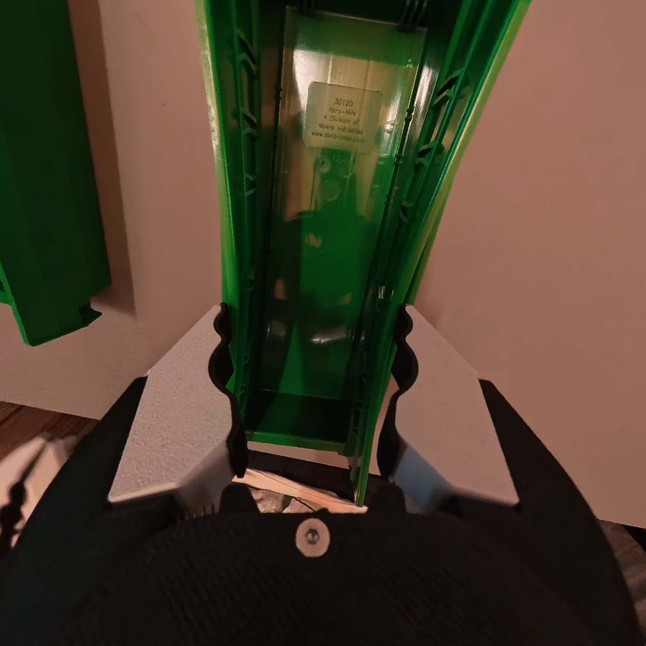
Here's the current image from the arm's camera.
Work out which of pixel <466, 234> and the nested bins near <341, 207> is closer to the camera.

the nested bins near <341, 207>

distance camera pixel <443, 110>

13.0 cm

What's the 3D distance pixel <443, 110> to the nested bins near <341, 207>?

7.3 cm

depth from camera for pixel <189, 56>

20.1 cm

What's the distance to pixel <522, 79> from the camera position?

19.6 cm

